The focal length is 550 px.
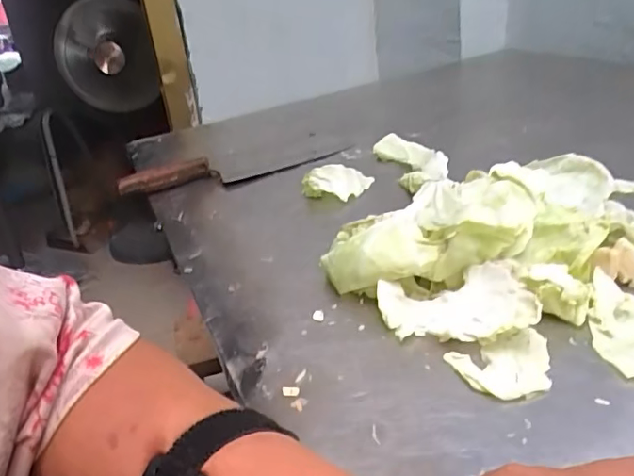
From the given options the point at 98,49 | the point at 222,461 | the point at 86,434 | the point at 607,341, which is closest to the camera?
the point at 222,461

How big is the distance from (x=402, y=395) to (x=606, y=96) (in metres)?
0.63

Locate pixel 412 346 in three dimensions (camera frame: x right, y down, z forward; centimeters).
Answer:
(6.4, 7.2, 36.3)

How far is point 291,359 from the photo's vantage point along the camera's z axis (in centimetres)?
36.3

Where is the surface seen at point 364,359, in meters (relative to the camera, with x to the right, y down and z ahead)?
(0.031, 0.080, 0.357)

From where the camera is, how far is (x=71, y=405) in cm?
26.5

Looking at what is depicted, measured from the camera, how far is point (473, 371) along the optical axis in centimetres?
33.1

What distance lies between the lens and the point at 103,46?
2000mm

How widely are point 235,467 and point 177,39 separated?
1.29m

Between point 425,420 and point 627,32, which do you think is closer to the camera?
point 425,420

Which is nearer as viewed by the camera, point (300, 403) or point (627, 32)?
point (300, 403)

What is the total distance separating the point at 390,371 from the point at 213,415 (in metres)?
0.13

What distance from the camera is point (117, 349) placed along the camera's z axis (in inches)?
11.39

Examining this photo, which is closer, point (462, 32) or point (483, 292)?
point (483, 292)

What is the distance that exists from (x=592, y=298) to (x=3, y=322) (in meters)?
0.35

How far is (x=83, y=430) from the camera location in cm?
25.6

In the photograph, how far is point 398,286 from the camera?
39.7cm

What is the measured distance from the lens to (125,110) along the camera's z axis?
205.1 centimetres

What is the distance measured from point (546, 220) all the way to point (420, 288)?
11.5 cm

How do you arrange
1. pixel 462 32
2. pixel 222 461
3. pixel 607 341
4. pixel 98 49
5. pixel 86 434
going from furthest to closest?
1. pixel 98 49
2. pixel 462 32
3. pixel 607 341
4. pixel 86 434
5. pixel 222 461

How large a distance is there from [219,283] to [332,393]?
185mm

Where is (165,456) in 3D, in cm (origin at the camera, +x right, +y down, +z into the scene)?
(-6.6, 9.6, 23.8)

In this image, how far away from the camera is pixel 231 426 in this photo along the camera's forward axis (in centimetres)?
24.7
